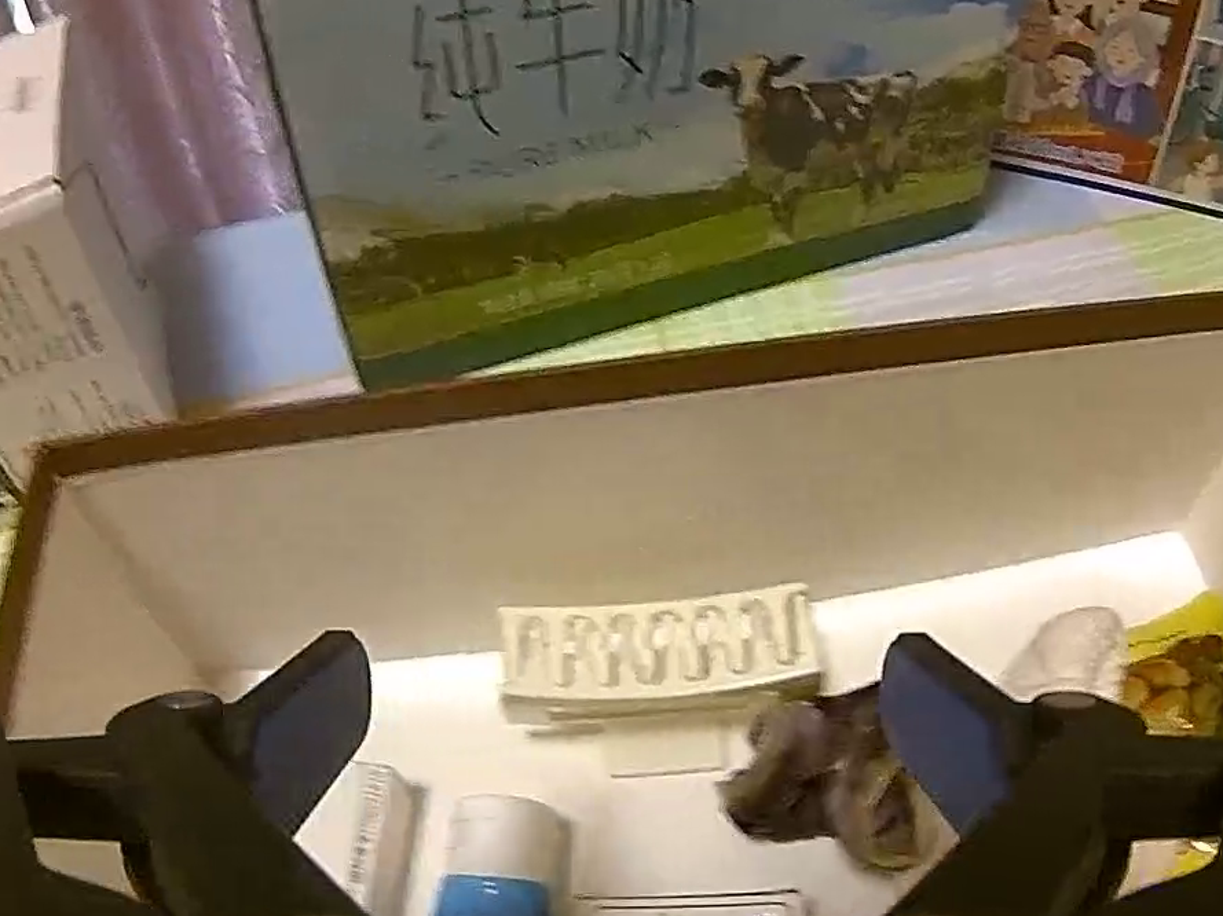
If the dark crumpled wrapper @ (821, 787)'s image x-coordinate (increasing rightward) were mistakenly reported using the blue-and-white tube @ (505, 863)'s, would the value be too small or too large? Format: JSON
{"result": "too small"}
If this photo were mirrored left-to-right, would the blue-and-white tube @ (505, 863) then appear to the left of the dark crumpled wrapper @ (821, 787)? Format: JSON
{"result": "no"}
